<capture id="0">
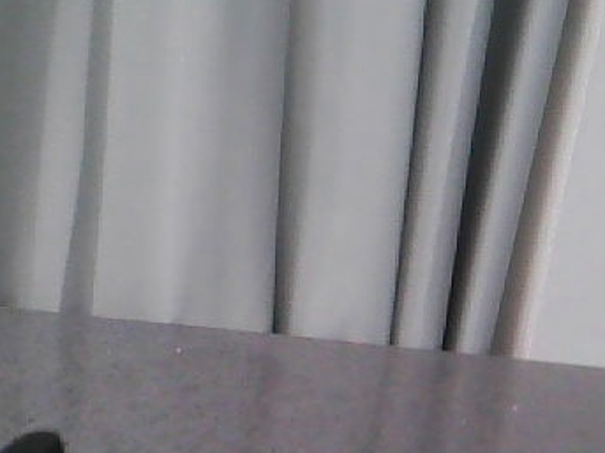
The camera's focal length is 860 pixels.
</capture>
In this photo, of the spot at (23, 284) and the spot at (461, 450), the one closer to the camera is the spot at (461, 450).
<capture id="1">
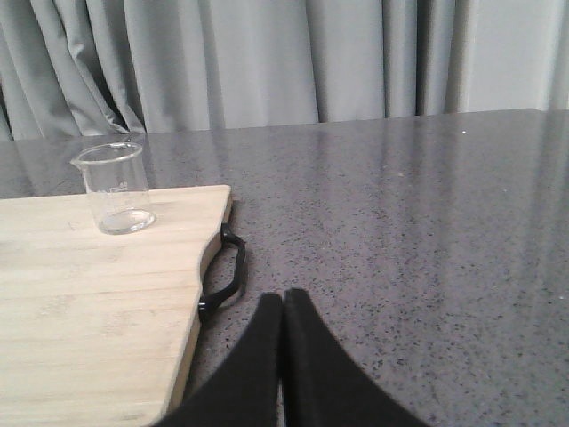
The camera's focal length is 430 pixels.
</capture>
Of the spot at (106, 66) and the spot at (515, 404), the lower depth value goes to the spot at (515, 404).
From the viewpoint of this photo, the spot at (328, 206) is forty-one centimetres away.
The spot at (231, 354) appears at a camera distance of eight centimetres.
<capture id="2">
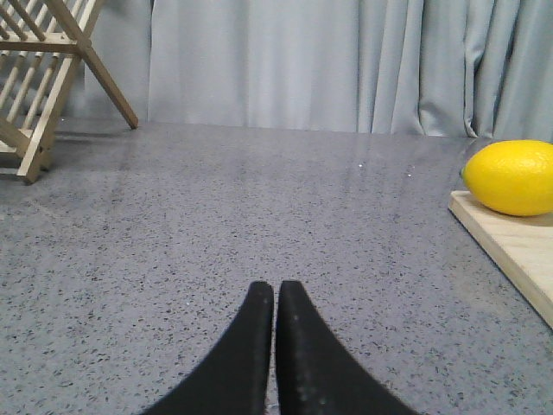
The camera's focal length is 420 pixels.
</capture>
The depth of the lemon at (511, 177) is thirty-six centimetres.
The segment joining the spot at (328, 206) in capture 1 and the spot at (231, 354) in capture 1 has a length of thirty-three centimetres.
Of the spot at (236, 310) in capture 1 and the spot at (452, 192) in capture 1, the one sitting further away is the spot at (452, 192) in capture 1.
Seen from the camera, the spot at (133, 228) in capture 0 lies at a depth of eighty centimetres.
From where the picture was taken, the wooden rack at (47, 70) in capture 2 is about fifty-four centimetres away.
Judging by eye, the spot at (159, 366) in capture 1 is twenty centimetres from the camera.
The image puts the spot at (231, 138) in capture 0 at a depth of seventy-five centimetres.
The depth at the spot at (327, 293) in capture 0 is eighty centimetres.
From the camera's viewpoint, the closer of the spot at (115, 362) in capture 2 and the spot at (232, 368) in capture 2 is the spot at (232, 368) in capture 2.
